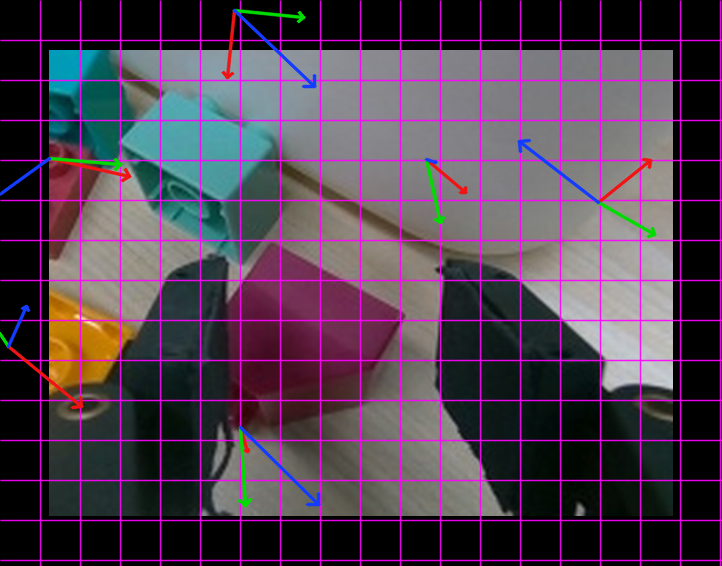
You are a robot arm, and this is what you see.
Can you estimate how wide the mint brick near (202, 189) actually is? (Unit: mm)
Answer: 41
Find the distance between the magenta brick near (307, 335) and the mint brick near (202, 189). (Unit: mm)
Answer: 50
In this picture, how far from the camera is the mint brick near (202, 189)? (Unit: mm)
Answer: 133
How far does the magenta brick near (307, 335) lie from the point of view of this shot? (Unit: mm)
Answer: 97
